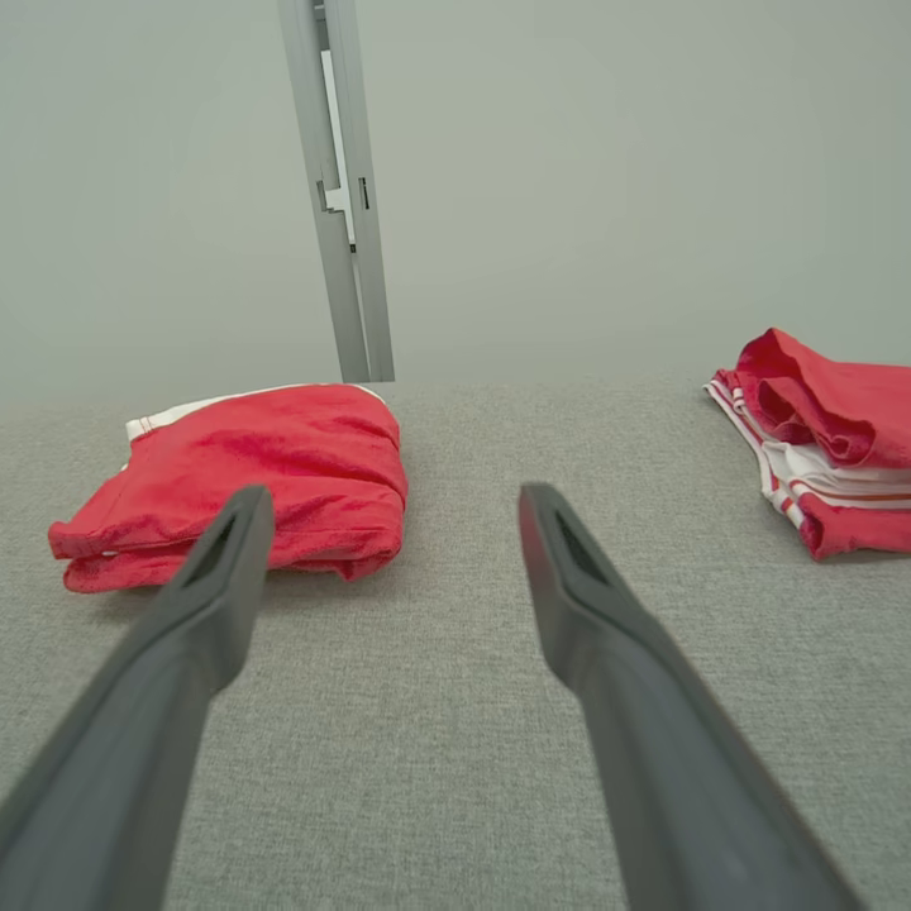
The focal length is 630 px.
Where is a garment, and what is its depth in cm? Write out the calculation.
Pixel: (301, 440)
Edges: (95, 493), (405, 478)
Apparent size = sqrt((405 - 95)^2 + (493 - 478)^2) = 310 px
True size: about 15.2 cm
Depth = focal length * true size / apparent size = 630 * 15.2 / 310 = 30.9 cm
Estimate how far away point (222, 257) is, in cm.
81.9
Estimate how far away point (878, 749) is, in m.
0.20
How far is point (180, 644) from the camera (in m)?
0.08
